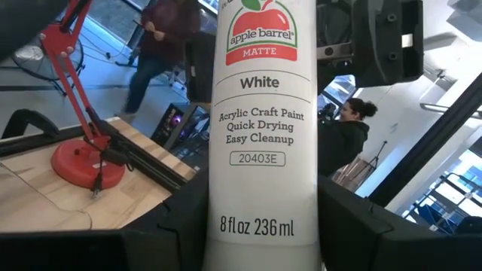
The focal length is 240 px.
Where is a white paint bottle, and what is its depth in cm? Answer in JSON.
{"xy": [263, 208], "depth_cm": 7.7}
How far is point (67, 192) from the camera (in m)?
0.472
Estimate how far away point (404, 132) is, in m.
3.963
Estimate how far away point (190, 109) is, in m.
1.996
